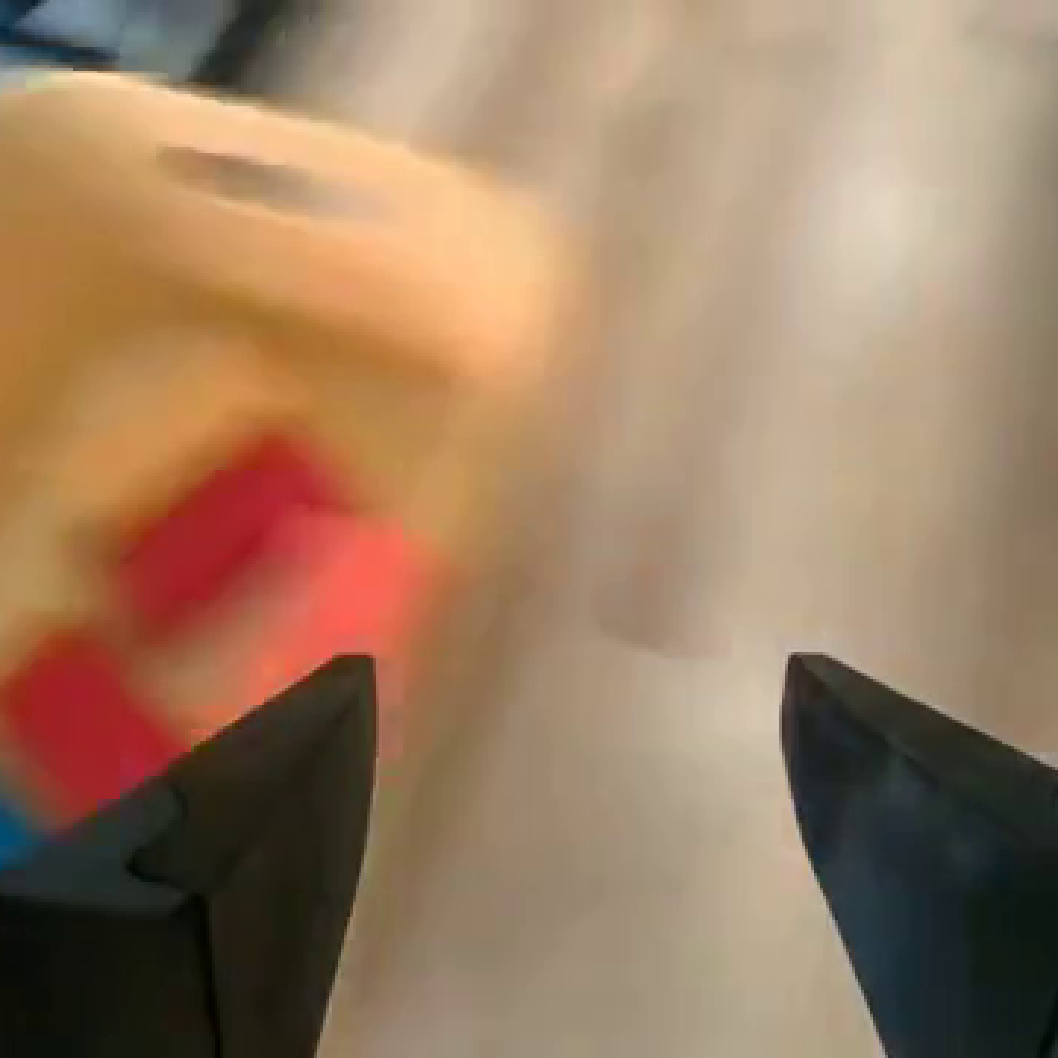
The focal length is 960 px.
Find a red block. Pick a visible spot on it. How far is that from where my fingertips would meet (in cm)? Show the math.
Where the fingertips would meet: at (591, 704), depth ≈ 11.0 cm
Red block: at (95, 745), depth ≈ 21.0 cm
Ahead = object depth - fingertip depth = 21.0 - 11.0 = 10.0 cm
Right of the fingertips ≈ -10.0 cm
Down from the fingertips ≈ 2.7 cm
Distance = √(ahead² + right² + down²) = √(10.0² + (-10.0)² + 2.7²) = 14.4 cm
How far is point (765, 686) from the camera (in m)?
0.227
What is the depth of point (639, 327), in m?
0.265
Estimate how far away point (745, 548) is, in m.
0.240
